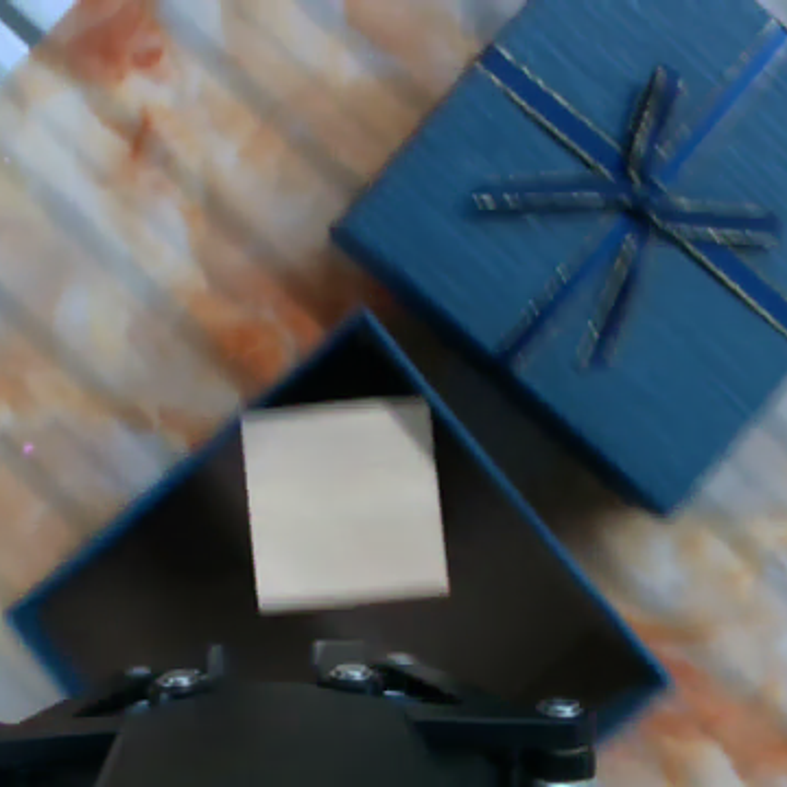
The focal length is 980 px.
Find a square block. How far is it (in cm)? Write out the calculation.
Position in the image: (339, 455)
Opposite edges: (334, 402), (353, 604)
Span in pixels = sqrt((353 - 334)**2 + (604 - 402)**2) = 203 px
Physical span ~ 6.3 cm
Depth = focal length * physical span / span in pixels = 980 * 6.3 / 203 = 30.4 cm
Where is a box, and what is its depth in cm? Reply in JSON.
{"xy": [641, 272], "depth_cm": 33.4}
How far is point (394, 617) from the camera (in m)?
0.365
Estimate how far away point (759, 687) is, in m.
0.367
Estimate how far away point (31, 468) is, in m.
0.371
